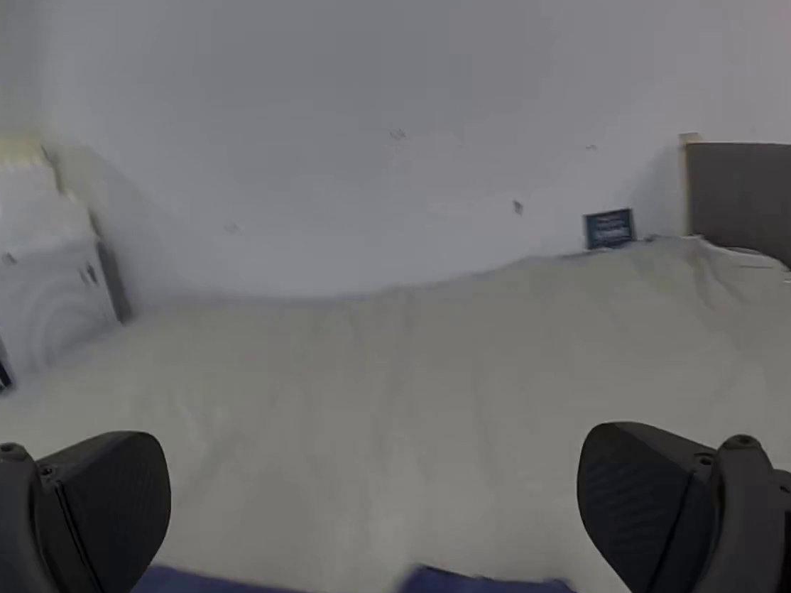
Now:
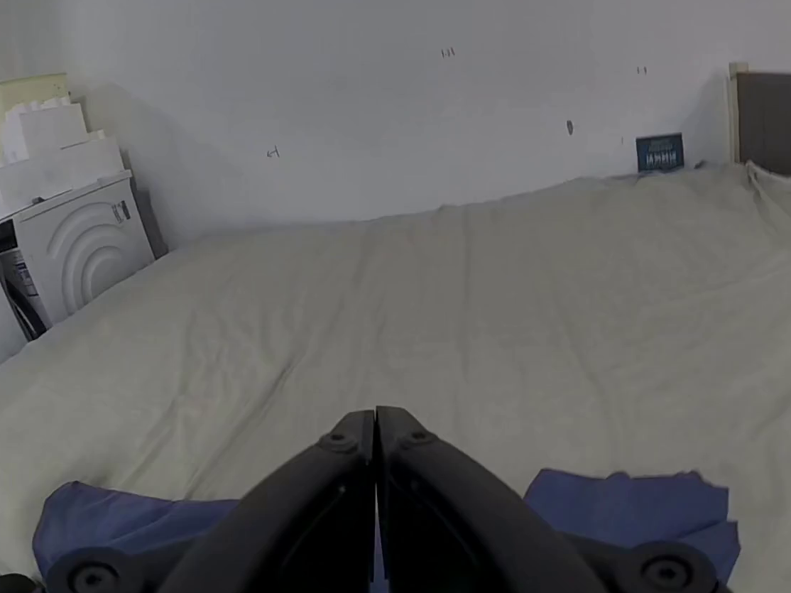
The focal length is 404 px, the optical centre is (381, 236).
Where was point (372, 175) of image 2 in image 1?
[326, 253]
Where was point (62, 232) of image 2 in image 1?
[31, 291]
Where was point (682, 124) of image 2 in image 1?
[631, 198]
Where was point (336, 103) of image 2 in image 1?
[293, 182]
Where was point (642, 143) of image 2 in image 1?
[590, 219]
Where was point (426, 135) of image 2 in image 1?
[378, 215]
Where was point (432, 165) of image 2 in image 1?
[383, 245]
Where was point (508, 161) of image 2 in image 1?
[458, 241]
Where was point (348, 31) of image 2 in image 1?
[306, 112]
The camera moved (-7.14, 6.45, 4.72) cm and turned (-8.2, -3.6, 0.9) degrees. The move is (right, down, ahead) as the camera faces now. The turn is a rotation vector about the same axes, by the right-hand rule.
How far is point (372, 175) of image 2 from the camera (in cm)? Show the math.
In image 1: (326, 253)
Lens distortion: small
Without the rotation = (326, 253) rotated by (8.2, 3.6, -0.9) degrees = (351, 196)
Shift in x = 351 − 372 = -21 px
Pixels from centre = 351 − 381 = -30 px
Depth = (focal length × move right − pixels from centre × move ahead) / shift = (404 × (-7.14) − (-30) × 4.72) / (-21) = (-2884.56 − (-141.6)) / (-21) = -2742.96 / (-21) = 130.6 cm
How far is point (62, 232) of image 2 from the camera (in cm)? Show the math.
In image 1: (31, 291)
Lens distortion: too large to triangulate
Depth ≈ 104.0 cm
